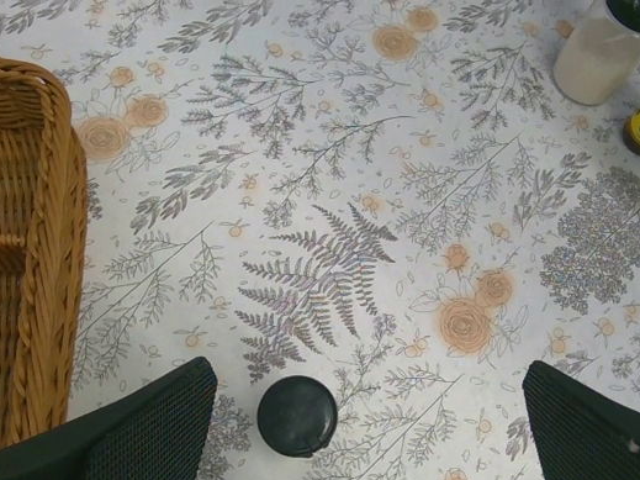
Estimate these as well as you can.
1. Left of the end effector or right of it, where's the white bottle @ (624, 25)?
right
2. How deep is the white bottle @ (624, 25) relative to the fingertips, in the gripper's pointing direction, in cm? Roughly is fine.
~34 cm
